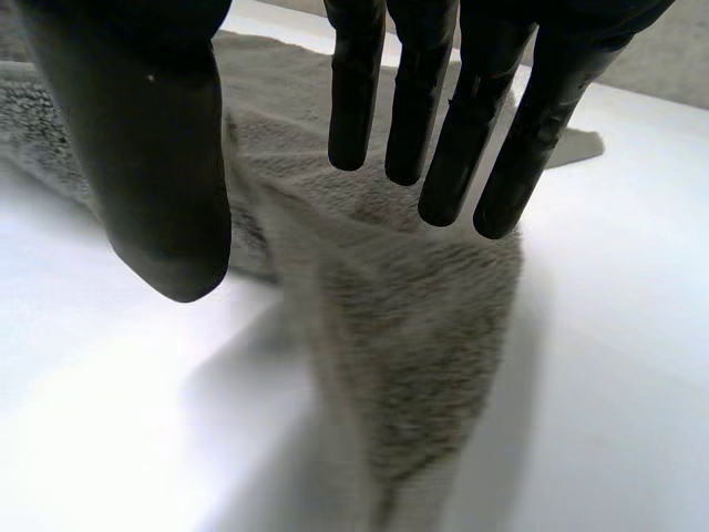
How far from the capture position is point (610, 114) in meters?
0.480

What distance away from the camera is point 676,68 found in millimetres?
536

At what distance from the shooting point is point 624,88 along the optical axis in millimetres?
573

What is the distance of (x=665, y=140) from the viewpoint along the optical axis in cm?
43.9

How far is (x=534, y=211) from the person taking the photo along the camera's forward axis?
313 millimetres

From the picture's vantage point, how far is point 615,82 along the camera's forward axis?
0.575 m

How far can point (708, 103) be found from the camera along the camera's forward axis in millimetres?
536

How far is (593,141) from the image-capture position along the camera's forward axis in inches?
16.10

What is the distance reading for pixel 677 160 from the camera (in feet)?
1.334
